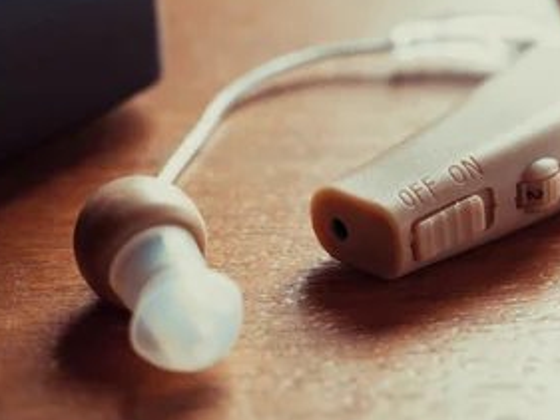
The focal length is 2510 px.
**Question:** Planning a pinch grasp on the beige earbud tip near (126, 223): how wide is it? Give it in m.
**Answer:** 0.014 m wide.

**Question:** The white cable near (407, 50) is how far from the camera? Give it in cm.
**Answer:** Roughly 34.2 cm from the viewpoint.

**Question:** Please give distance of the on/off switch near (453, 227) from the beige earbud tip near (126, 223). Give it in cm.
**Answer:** approx 3.9 cm

